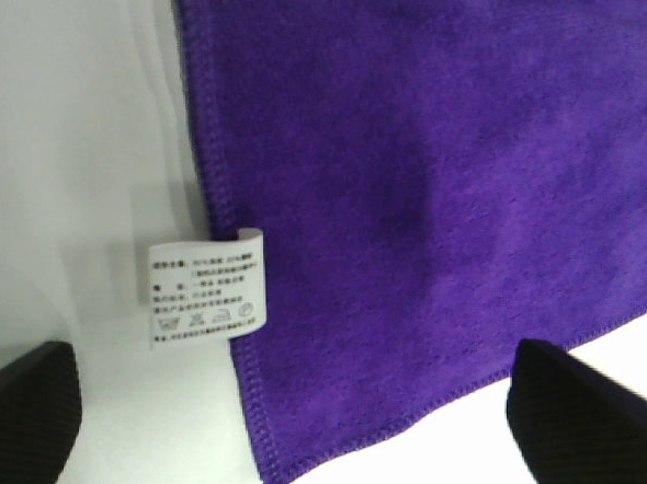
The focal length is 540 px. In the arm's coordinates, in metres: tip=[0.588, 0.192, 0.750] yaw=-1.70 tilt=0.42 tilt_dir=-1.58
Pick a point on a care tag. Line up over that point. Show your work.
Care tag: at (206, 289)
Where the gripper would land: (258, 336)
Gap right in the picture ≈ -0.016 m
Gap up in the picture ≈ 0.019 m
Picture right, in the arm's axes = (cos(yaw), sin(yaw)) = (cos(-1.70), sin(-1.70)) = (-0.129, -0.992)
Picture up, in the arm's axes = (-sin(yaw), cos(yaw)) = (0.992, -0.129)
Move = gap right × picture right + gap up × picture up = -0.016 × (-0.129, -0.992) + 0.019 × (0.992, -0.129) = (0.021, 0.013) m
New position = tip + move = (0.588, 0.192) + (0.021, 0.013) = (0.609, 0.205) m
Length of the move = √(0.021² + 0.013²) = 0.025 m
Already lined up (within 0.02 m)? 0.025 ≥ 0.02, so no
